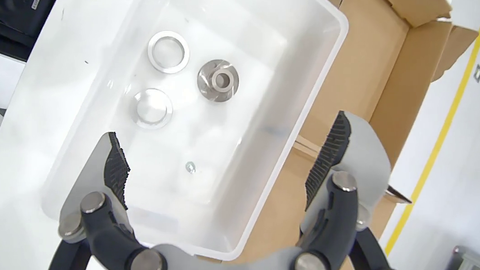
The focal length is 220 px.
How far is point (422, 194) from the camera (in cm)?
164.3
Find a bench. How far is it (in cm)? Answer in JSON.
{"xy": [10, 133], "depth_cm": 23.0}
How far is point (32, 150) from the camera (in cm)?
24.0
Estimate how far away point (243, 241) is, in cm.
23.7
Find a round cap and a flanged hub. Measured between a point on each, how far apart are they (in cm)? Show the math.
Round cap: at (152, 107), depth ≈ 27.4 cm
Flanged hub: at (217, 79), depth ≈ 28.2 cm
Offset in the image plane ≈ 8.8 cm
Depth offset = 28.2 − 27.4 = 0.8 cm
Distance = √(offset in the image plane² + depth offset²) = √(8.8² + 0.8²) = 8.8 cm
